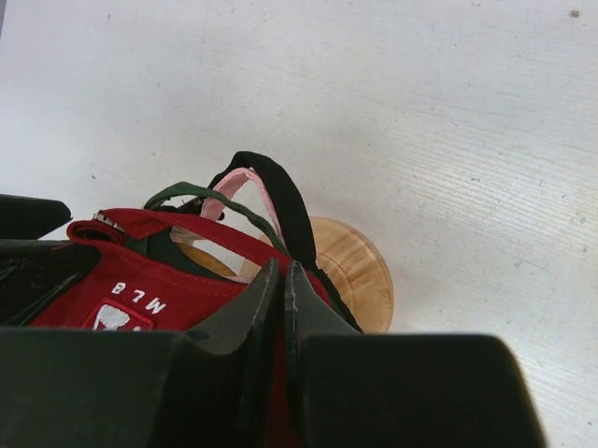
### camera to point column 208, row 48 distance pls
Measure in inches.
15.8 in

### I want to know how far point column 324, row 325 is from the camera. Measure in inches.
3.3 in

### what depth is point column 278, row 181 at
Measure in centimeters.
17.9 cm

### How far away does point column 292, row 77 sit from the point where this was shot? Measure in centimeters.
36.5 cm

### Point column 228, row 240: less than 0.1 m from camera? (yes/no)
No

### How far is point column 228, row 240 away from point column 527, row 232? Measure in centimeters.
25.5 cm

